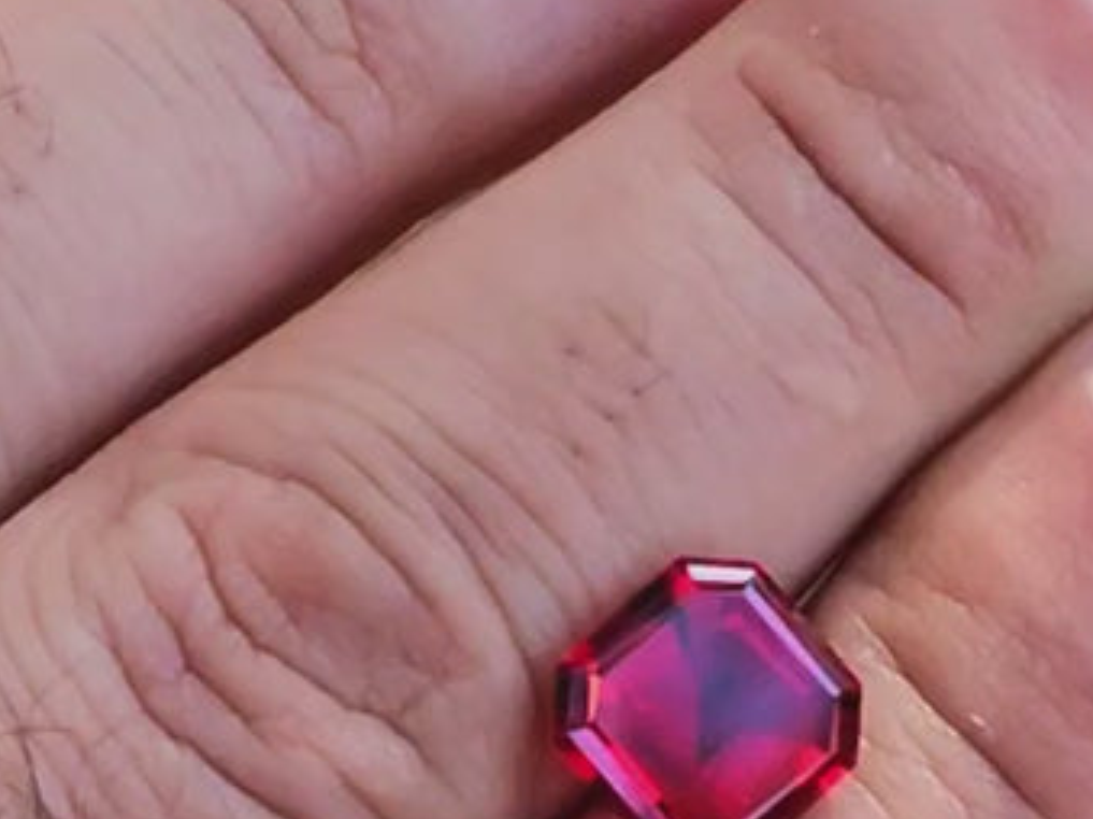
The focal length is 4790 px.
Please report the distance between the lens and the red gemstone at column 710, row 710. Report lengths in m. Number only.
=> 0.180
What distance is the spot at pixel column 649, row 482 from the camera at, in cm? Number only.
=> 18.6
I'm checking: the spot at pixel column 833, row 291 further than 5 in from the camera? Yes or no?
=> yes
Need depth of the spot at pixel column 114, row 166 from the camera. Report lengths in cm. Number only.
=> 19.2
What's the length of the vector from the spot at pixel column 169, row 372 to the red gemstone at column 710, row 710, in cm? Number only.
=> 3.1
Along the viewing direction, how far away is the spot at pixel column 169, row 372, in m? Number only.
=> 0.196
